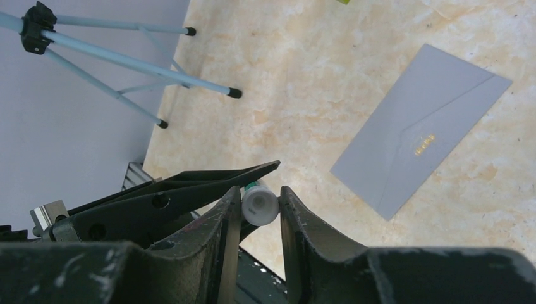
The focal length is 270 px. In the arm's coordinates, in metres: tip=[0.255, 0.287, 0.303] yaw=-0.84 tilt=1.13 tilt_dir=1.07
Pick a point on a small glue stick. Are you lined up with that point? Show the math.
Small glue stick: at (259, 199)
Going straight down, the gripper lands at: (260, 191)
Gap right in the image ~ 0.002 m
Gap up in the image ~ -0.004 m
Image right, in the arm's axes = (cos(yaw), sin(yaw)) = (cos(-0.84), sin(-0.84)) = (0.667, -0.745)
Image up, in the arm's axes = (-sin(yaw), cos(yaw)) = (0.745, 0.667)
Move = gap right * image right + gap up * image up = 0.002 * (0.667, -0.745) + (-0.004) * (0.745, 0.667) = (-0.002, -0.004) m
Target = tip + move = (0.255, 0.287) + (-0.002, -0.004) = (0.253, 0.283) m
Distance to move = sqrt((-0.002)**2 + (-0.004)**2) = 0.004 m
Lined up (within 0.02 m)? 0.004 < 0.02, so yes
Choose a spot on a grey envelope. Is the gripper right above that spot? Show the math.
Grey envelope: at (445, 92)
Going straight down, the gripper lands at: (260, 191)
Gap right in the image ~ 0.089 m
Gap up in the image ~ 0.131 m
Image right, in the arm's axes = (cos(yaw), sin(yaw)) = (cos(-0.84), sin(-0.84)) = (0.667, -0.745)
Image up, in the arm's axes = (-sin(yaw), cos(yaw)) = (0.745, 0.667)
Move = gap right * image right + gap up * image up = 0.089 * (0.667, -0.745) + 0.131 * (0.745, 0.667) = (0.157, 0.021) m
Target = tip + move = (0.255, 0.287) + (0.157, 0.021) = (0.412, 0.308) m
Distance to move = sqrt(0.157**2 + 0.021**2) = 0.158 m
Lined up (within 0.02 m)? 0.158 >= 0.02, so no
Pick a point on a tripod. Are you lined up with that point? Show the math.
Tripod: at (34, 26)
Going straight down, the gripper lands at: (260, 191)
Gap right in the image ~ -0.359 m
Gap up in the image ~ 0.220 m
Image right, in the arm's axes = (cos(yaw), sin(yaw)) = (cos(-0.84), sin(-0.84)) = (0.667, -0.745)
Image up, in the arm's axes = (-sin(yaw), cos(yaw)) = (0.745, 0.667)
Move = gap right * image right + gap up * image up = -0.359 * (0.667, -0.745) + 0.220 * (0.745, 0.667) = (-0.076, 0.414) m
Target = tip + move = (0.255, 0.287) + (-0.076, 0.414) = (0.179, 0.701) m
Distance to move = sqrt((-0.076)**2 + 0.414**2) = 0.421 m
Lined up (within 0.02 m)? 0.421 >= 0.02, so no
